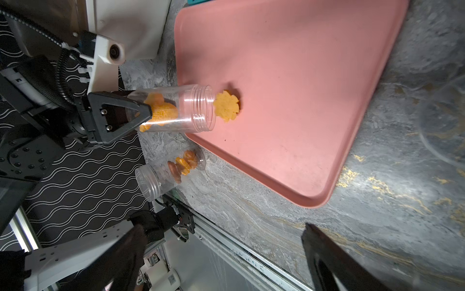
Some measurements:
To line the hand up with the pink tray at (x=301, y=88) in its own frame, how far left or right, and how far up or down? Right: 83 mm, up: 58 mm
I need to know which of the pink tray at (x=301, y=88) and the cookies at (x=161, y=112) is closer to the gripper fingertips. The pink tray
